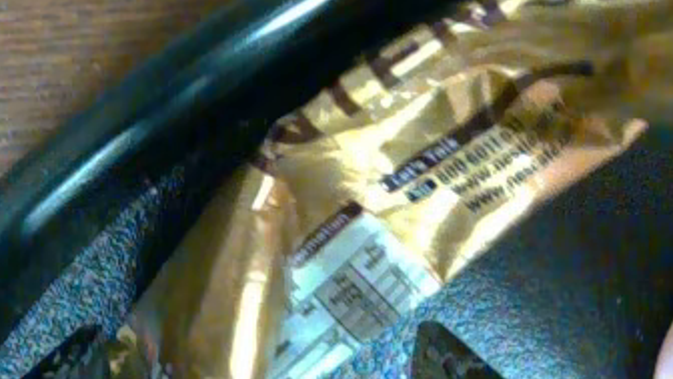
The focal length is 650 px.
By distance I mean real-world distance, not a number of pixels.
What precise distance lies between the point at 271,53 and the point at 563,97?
0.132ft

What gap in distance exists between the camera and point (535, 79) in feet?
0.295

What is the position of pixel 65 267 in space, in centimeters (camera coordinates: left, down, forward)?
(4.2, 1.2, 9.8)

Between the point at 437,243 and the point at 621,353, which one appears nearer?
the point at 437,243

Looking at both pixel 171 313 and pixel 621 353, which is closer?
pixel 171 313

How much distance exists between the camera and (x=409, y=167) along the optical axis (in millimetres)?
88

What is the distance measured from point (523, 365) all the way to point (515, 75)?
6.1 cm

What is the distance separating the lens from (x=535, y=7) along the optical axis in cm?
8.5

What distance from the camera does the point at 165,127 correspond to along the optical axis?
0.085 metres

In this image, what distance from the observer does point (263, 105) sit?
3.81 inches

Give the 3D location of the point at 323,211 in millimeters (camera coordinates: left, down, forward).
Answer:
(2, 3, 87)

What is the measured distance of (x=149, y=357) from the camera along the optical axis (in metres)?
0.086

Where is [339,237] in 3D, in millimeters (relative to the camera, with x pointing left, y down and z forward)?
(0, 6, 88)

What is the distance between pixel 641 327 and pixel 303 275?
2.90 inches

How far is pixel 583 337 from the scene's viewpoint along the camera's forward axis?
0.127 meters

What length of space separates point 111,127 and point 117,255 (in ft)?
0.088

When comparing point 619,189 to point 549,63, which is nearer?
point 549,63

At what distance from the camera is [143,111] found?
82mm

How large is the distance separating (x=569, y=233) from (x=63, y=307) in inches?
3.41

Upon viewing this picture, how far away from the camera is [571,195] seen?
0.386 feet

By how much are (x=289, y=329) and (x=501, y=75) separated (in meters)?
0.045
